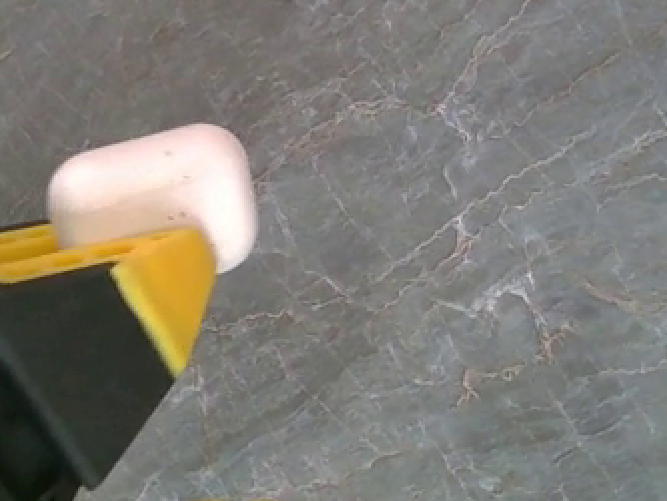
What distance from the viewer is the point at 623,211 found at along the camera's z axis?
289mm

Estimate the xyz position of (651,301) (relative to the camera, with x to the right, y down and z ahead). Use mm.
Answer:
(109, 18, 284)

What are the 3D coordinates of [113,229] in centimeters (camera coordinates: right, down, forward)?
(-6.0, -0.6, 20.7)

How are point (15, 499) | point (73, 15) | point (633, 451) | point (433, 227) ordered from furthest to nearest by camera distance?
point (73, 15), point (433, 227), point (633, 451), point (15, 499)

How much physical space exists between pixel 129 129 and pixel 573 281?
0.196 metres

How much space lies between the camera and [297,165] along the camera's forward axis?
322 millimetres

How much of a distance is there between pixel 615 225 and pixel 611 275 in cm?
1.8

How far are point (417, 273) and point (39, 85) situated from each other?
200 mm

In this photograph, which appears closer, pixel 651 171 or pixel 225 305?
pixel 651 171

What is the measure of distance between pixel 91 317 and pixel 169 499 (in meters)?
0.169

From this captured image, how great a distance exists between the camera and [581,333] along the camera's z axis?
28.9cm

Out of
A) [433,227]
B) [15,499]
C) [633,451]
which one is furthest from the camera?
[433,227]

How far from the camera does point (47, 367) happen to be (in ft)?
0.574

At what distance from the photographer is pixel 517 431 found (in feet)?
0.957

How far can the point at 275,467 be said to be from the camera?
12.35 inches

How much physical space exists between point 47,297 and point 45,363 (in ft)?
0.050

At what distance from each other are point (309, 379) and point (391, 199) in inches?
3.08

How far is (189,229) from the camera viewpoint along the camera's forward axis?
210mm

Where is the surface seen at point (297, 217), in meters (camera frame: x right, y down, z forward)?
(-0.015, -0.014, 0.320)

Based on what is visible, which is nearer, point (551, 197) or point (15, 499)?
point (15, 499)

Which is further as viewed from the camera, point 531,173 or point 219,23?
point 219,23

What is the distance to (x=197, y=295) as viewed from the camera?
0.209 meters

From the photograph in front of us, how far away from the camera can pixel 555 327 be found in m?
0.291
